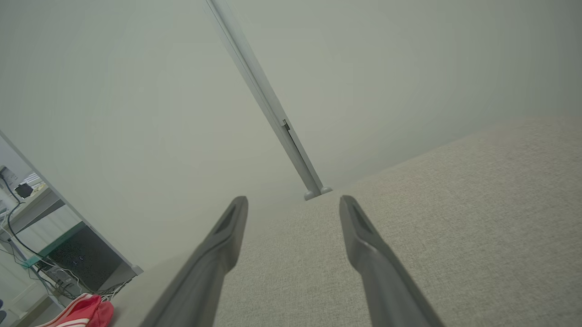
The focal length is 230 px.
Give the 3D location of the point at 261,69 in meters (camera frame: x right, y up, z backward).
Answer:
(-0.083, 0.262, -0.650)

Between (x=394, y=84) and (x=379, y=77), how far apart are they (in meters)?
0.045

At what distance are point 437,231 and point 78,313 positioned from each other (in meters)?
0.616

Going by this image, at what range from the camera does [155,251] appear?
999mm

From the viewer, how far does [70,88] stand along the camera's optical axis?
75.1cm

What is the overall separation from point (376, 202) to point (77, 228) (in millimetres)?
2311

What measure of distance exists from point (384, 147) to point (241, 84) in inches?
18.18

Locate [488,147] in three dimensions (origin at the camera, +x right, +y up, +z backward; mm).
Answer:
(299, 25, -337)

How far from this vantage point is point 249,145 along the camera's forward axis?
2.466ft

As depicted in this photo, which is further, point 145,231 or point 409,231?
point 145,231

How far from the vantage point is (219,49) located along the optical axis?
0.656m

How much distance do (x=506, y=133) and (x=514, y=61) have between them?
1.126 ft

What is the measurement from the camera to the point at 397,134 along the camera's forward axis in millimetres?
653

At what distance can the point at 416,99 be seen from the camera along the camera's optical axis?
2.006 ft

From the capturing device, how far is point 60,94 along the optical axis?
0.765 metres

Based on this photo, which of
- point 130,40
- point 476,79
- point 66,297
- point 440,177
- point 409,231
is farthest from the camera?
point 66,297

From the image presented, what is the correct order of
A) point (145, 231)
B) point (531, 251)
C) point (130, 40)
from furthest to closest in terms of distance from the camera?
point (145, 231)
point (130, 40)
point (531, 251)

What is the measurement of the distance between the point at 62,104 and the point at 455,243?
3.795 feet

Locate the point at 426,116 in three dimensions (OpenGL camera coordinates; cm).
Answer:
(37.0, 12.7, -62.3)

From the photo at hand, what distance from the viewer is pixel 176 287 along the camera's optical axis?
59 millimetres

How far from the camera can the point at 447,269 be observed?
196mm

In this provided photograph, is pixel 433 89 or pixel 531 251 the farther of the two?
pixel 433 89

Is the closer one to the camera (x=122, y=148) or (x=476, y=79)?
(x=476, y=79)
